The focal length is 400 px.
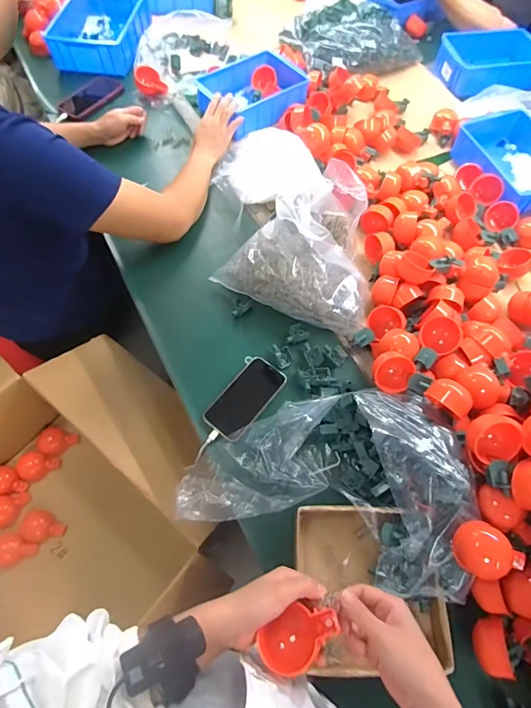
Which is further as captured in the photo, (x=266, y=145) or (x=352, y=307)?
(x=266, y=145)

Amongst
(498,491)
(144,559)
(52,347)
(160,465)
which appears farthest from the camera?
(52,347)

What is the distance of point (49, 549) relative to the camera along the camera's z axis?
0.811 meters

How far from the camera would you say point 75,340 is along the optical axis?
0.971m

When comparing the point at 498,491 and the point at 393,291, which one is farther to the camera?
the point at 393,291

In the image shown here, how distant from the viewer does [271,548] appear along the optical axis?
1.923ft

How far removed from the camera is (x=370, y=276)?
81.3 cm

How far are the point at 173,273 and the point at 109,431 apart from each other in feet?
1.108

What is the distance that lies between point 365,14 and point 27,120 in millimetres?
966

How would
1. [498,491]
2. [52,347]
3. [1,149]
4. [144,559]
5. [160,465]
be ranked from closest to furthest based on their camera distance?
[498,491] → [1,149] → [160,465] → [144,559] → [52,347]

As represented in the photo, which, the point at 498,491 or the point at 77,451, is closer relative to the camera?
the point at 498,491

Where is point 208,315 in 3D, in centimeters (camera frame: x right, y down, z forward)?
(-11.0, -7.5, 77.9)

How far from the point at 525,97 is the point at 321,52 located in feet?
1.692

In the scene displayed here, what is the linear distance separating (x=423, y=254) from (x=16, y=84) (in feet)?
4.288

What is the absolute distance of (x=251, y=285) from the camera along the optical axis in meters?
0.754

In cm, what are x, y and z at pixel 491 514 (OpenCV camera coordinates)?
(29.9, 21.3, 53.8)

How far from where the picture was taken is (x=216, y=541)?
947mm

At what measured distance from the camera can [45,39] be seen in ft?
3.322

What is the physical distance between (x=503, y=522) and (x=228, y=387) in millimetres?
439

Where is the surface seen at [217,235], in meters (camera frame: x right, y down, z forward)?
(-0.099, -0.248, 0.842)

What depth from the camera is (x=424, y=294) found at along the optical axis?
737 millimetres

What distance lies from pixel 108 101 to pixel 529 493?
3.933ft

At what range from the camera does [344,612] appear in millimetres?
414
